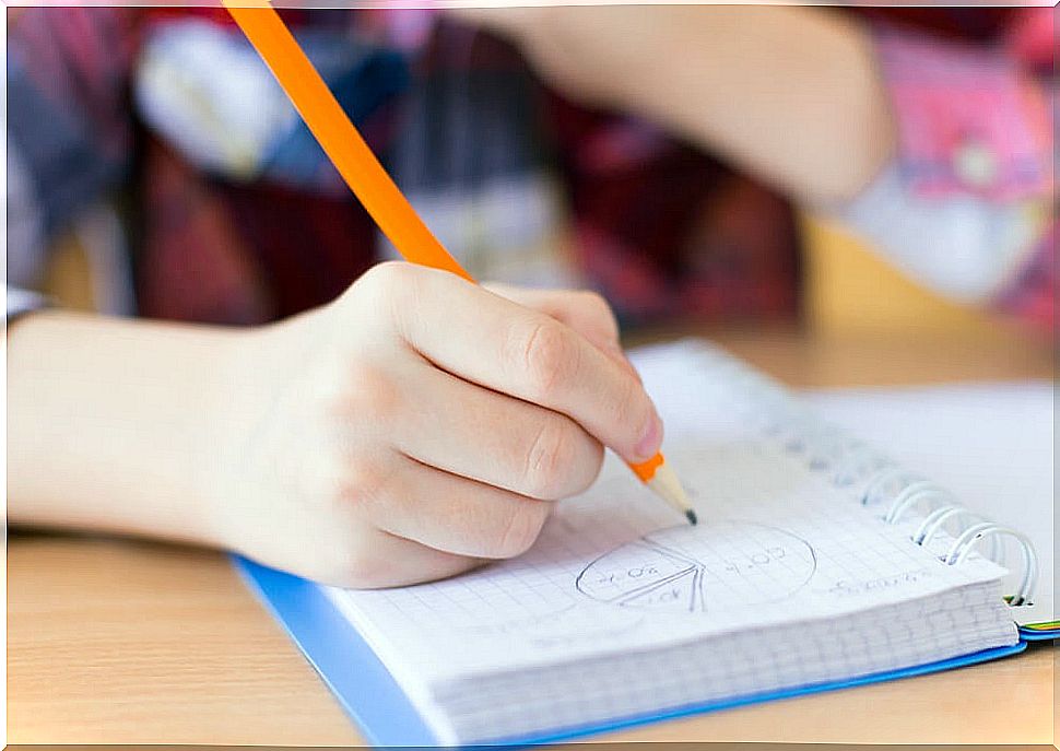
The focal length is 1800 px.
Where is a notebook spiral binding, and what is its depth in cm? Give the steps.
Position in the image: (876, 478)
Opposite edges: (706, 353), (1034, 583)
Span in pixels = √((1034 − 706)² + (583 − 353)²) = 401 px
True span ≈ 9.5 cm
Depth = focal length × true span / span in pixels = 1800 × 9.5 / 401 = 42.6 cm
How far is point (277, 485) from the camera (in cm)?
40.6
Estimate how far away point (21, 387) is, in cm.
46.4
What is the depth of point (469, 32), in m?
0.63
